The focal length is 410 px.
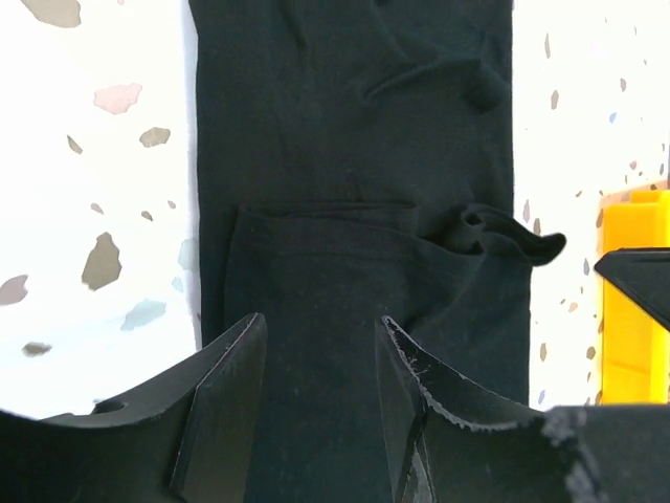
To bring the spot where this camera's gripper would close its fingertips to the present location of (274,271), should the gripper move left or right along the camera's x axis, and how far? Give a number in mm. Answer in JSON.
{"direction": "left", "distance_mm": 26}

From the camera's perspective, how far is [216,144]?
191 millimetres

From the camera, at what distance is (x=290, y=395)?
223 millimetres

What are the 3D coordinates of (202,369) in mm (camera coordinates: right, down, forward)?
(-31, 26, 91)

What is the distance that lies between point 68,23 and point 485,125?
24.6 centimetres

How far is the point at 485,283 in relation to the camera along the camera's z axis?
0.300 meters

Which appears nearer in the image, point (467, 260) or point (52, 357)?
point (52, 357)

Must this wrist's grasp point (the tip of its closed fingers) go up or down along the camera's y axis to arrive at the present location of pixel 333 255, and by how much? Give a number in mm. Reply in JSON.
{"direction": "up", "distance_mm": 24}

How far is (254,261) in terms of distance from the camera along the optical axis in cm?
20.3

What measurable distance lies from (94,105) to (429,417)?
0.177 m

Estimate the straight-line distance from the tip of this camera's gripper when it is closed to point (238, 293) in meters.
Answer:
0.068

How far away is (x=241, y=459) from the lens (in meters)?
0.107

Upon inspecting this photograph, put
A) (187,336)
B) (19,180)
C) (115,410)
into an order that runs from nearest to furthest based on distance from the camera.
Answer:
(115,410), (19,180), (187,336)

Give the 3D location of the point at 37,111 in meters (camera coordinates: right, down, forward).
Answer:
(-0.118, -0.056, 0.156)

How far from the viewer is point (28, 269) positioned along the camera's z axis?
0.526 feet

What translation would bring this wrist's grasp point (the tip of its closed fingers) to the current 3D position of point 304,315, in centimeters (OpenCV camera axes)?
(-1.2, 0.9, 7.3)

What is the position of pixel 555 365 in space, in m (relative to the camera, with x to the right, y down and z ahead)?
(0.211, 0.109, 0.399)

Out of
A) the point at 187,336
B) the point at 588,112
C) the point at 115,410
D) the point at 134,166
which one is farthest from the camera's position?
the point at 588,112

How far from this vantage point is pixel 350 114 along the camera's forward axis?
226 mm

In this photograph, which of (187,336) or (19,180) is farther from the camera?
(187,336)

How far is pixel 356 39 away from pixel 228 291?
0.152m

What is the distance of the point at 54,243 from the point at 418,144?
197 millimetres

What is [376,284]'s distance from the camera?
24.1cm

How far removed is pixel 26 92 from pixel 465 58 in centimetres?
23.5

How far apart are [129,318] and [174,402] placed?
0.423 ft

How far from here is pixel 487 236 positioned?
0.280 m

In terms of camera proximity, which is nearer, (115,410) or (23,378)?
(115,410)
